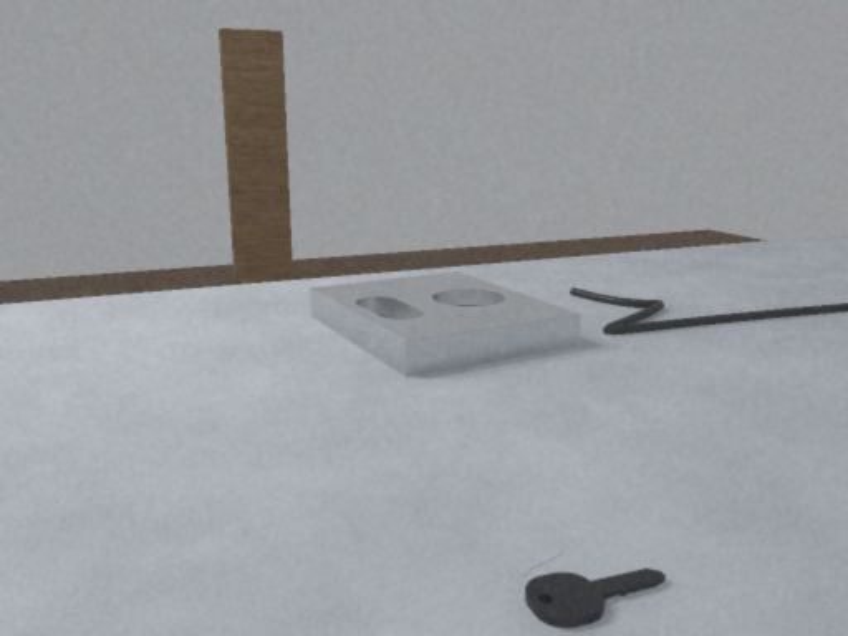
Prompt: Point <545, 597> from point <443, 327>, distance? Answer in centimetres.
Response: 20.8 cm

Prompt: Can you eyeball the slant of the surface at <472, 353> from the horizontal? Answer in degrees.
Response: 90°

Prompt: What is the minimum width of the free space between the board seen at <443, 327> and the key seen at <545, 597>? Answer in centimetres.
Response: 17.7 cm

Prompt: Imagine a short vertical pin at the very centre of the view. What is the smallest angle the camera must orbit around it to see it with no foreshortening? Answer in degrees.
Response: 15°

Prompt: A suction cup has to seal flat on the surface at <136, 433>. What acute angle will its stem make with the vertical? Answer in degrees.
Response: 0°

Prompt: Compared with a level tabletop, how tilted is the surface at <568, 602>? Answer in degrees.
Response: 0°

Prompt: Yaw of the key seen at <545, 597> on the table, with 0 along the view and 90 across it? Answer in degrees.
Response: 70°

